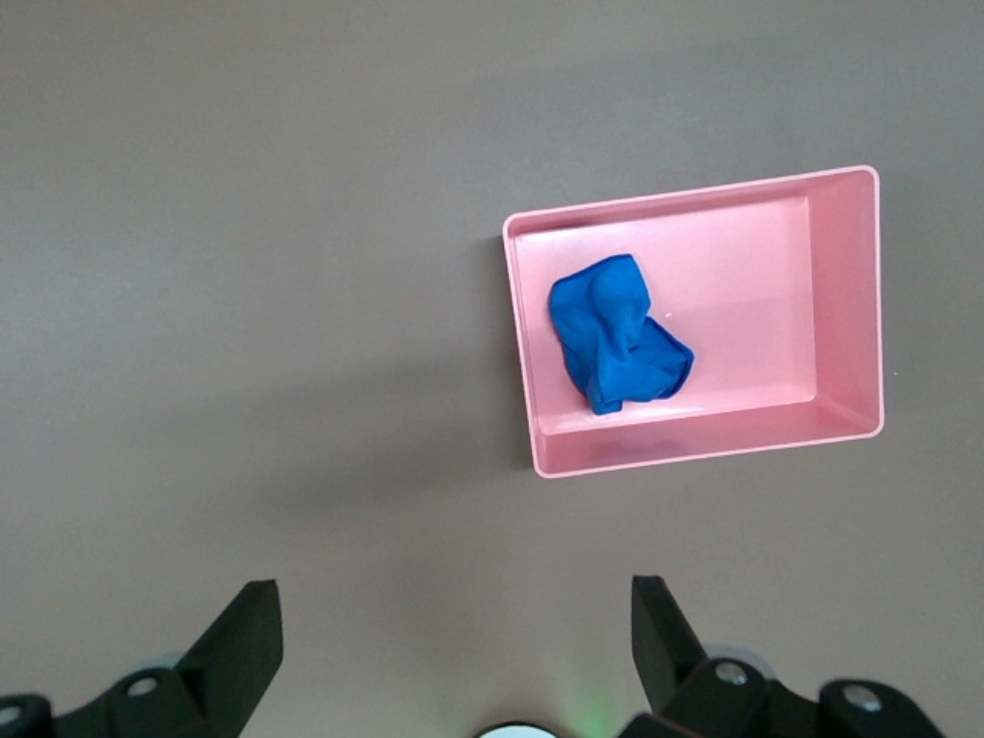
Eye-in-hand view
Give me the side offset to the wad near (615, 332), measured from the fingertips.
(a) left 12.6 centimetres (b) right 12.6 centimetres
b
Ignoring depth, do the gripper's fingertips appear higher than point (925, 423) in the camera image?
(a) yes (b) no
b
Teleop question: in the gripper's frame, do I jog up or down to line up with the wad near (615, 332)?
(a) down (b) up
b
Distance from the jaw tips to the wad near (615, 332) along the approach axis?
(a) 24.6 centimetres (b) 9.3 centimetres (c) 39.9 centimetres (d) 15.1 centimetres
c
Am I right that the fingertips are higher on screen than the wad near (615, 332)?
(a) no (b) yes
a
